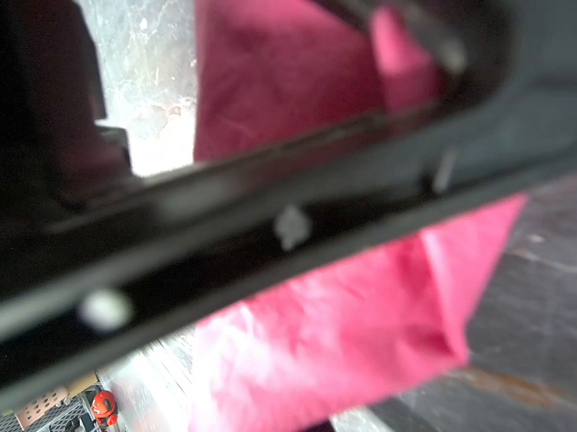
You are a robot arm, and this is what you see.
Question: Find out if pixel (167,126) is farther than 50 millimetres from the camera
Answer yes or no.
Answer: yes

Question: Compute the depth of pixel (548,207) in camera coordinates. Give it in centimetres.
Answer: 4.5 centimetres

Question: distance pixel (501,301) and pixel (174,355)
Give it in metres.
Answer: 0.230 metres

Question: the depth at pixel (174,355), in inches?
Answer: 8.2 inches

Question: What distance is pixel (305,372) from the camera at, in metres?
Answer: 0.065 metres

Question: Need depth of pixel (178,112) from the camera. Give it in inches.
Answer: 4.2 inches

